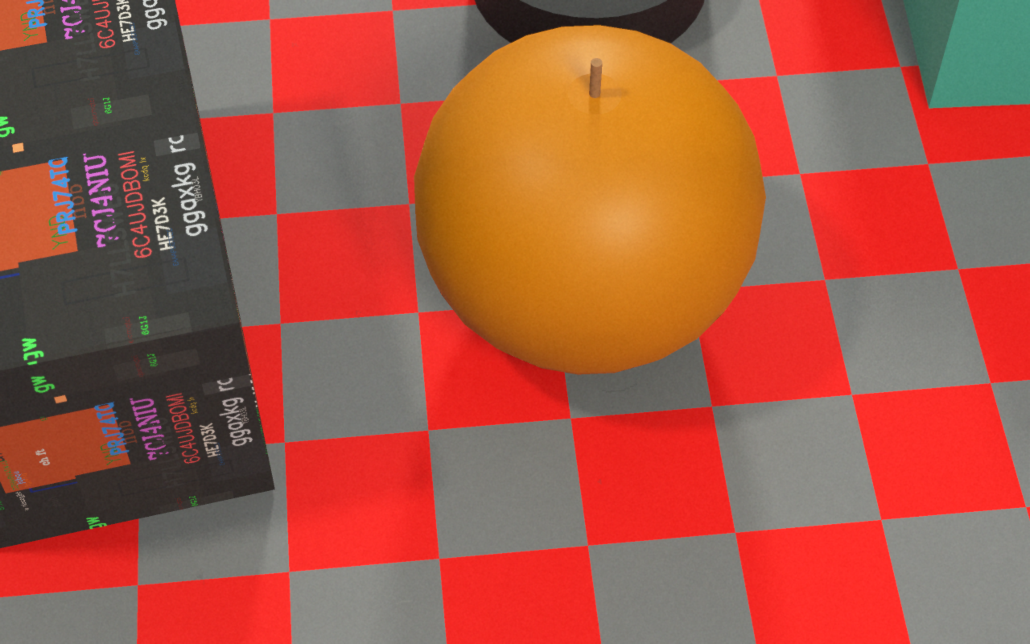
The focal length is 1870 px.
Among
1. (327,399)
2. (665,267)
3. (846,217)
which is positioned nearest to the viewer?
(665,267)

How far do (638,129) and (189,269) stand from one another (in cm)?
10.1

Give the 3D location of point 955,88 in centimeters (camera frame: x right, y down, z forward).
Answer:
(11.8, -6.2, 50.1)

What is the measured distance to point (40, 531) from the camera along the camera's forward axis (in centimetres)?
43.0

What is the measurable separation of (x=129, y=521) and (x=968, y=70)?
246 millimetres

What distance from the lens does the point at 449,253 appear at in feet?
1.38

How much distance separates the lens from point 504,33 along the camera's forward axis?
1.707 feet

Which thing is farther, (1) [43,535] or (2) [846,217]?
(2) [846,217]

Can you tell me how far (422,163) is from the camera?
430mm

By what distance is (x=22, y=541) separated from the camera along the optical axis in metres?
0.43

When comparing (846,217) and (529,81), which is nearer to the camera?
(529,81)

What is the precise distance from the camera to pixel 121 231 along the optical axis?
39.4 centimetres

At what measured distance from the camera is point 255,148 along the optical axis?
0.50 m

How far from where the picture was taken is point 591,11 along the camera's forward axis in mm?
502

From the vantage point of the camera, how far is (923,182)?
0.49 m

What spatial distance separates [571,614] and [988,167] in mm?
172

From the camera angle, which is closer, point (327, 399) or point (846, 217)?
point (327, 399)

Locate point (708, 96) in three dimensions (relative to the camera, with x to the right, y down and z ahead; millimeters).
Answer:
(43, -51, 420)

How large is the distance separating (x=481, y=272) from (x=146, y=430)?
81 mm

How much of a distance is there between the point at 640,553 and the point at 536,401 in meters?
0.05

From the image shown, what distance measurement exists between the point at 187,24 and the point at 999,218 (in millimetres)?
228

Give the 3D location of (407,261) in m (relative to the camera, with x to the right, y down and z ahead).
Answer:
(-0.027, -0.016, 0.479)

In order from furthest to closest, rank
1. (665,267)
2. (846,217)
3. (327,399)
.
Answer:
(846,217), (327,399), (665,267)
